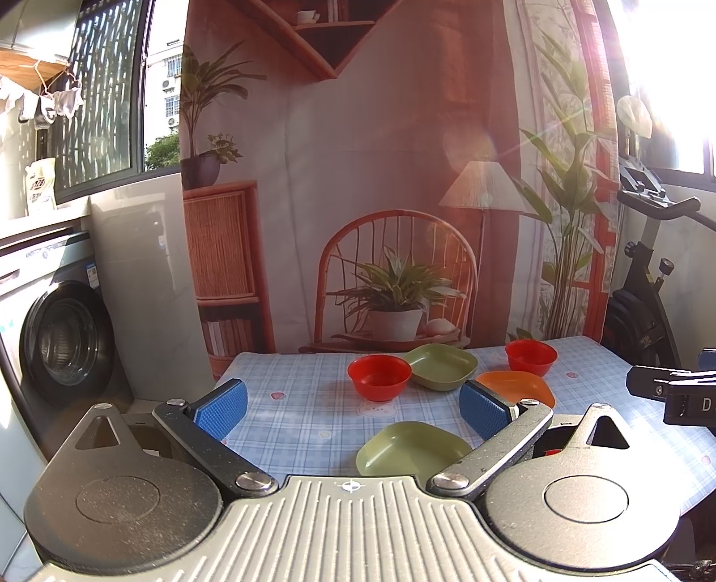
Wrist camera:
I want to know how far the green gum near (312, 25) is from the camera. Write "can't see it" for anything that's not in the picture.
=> can't see it
depth from camera for the backdrop near (402, 156)
Write "can't see it" for anything that's not in the picture.
=> 69.9 centimetres
